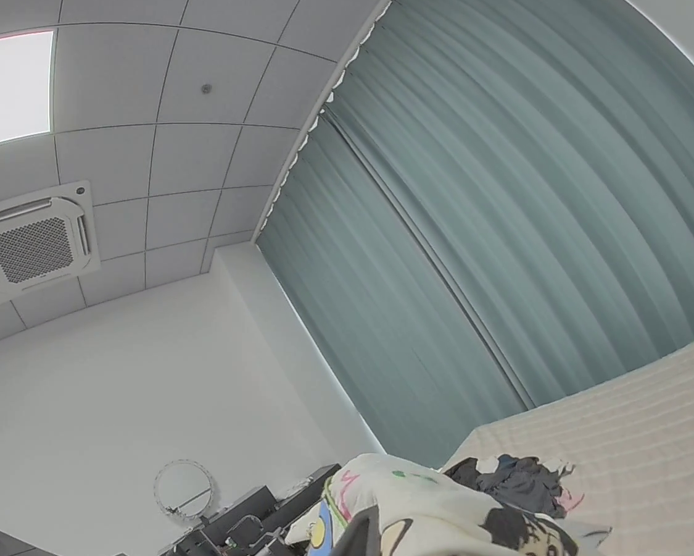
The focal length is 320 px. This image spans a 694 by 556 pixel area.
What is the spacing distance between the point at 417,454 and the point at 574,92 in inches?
109.15

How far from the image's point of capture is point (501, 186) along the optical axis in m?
1.60

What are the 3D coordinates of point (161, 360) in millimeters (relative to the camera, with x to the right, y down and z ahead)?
(-1735, 694, 2687)

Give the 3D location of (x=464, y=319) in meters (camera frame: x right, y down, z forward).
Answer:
(0.735, 0.246, 1.902)

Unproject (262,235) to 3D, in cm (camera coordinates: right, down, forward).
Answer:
(-89.5, -46.5, 341.0)

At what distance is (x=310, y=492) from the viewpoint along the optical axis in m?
2.25

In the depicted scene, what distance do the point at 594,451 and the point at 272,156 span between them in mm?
2850

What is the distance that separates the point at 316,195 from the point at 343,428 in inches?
80.96

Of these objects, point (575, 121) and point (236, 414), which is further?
point (236, 414)

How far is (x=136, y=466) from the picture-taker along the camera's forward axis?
2041 millimetres

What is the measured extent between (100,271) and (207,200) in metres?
1.11

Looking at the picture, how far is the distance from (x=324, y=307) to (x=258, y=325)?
65.6 centimetres

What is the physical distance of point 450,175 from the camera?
180.4cm

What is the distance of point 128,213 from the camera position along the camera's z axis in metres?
2.20

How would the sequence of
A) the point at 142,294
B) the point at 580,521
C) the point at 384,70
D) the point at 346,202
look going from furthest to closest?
the point at 142,294 > the point at 346,202 > the point at 384,70 > the point at 580,521

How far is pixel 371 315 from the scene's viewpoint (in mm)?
2488

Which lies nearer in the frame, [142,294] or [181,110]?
[181,110]

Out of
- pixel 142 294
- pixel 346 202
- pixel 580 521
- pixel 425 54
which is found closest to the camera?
pixel 580 521

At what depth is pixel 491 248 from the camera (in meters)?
1.70

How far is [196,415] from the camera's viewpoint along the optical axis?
2.54 metres

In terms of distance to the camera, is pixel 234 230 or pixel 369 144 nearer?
pixel 369 144

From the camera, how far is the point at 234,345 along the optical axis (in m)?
3.10

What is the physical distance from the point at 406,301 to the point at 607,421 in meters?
1.51
